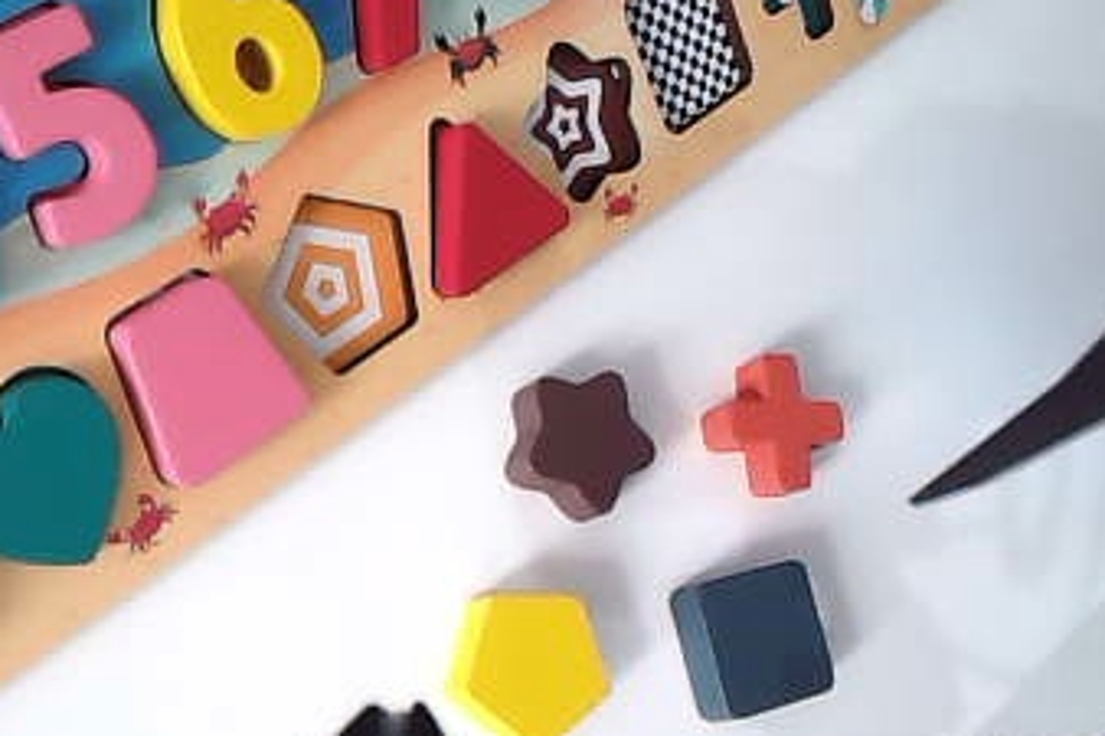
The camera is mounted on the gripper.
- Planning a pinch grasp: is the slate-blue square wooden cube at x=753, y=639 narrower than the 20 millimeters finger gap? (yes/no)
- no
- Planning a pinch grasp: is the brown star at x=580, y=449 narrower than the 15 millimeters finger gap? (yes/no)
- no
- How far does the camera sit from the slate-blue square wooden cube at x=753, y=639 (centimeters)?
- The slate-blue square wooden cube at x=753, y=639 sits about 34.3 centimeters away.
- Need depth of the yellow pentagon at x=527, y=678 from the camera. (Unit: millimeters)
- I'd say 317 millimeters.
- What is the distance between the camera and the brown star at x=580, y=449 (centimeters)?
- 33.2 centimeters or so.
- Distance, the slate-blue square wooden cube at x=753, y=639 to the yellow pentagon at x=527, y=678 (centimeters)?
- It comes to 6.0 centimeters.
